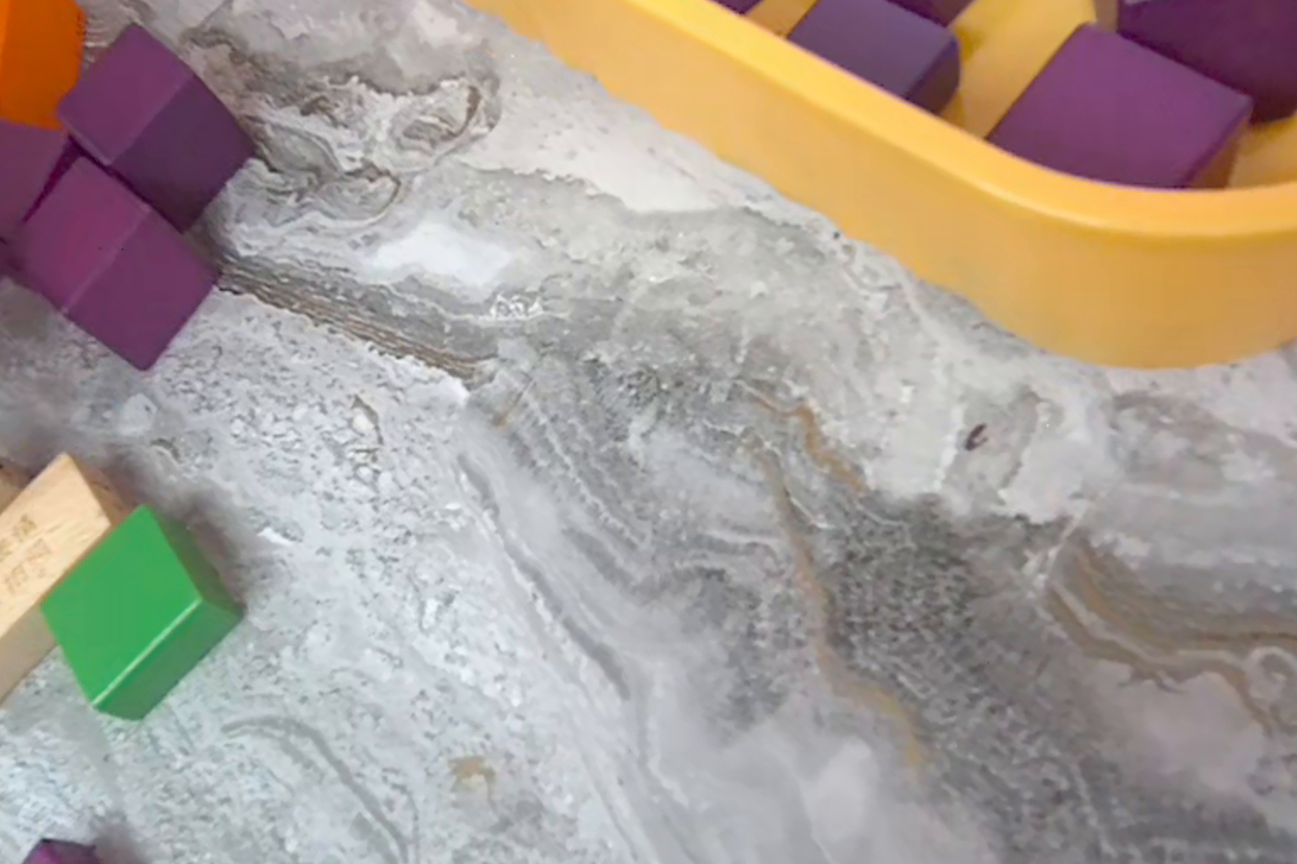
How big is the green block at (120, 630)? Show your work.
Actual span ≈ 3.4 cm
Endpoints: (75, 676), (198, 553)
Span in the image = √((198 - 75)² + (676 - 553)²) = 174 px
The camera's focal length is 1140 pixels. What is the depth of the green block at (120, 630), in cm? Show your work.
Depth = focal length · actual span / span in the image = 1140 · 3.4 / 174 = 22.3 cm
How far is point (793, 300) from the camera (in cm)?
22.3
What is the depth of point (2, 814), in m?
0.244
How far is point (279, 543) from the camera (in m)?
0.244
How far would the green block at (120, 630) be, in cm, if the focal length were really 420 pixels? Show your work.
Depth = focal length · actual span / span in the image = 420 · 3.4 / 174 = 8.2 cm
